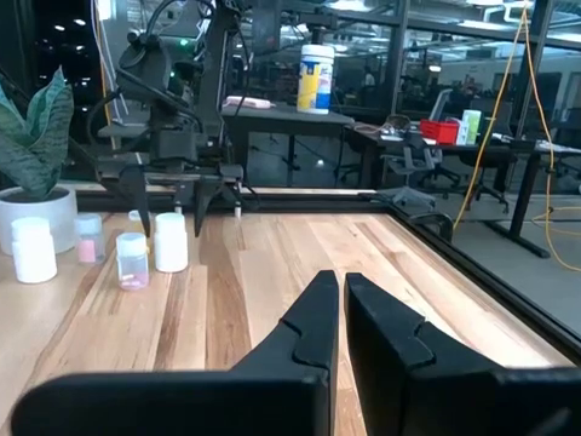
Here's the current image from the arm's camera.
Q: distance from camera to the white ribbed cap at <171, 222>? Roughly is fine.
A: approx. 0.50m
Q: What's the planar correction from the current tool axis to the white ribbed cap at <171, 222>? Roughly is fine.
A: 0.19m to the left / 0.12m down
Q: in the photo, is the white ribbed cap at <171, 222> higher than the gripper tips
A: yes
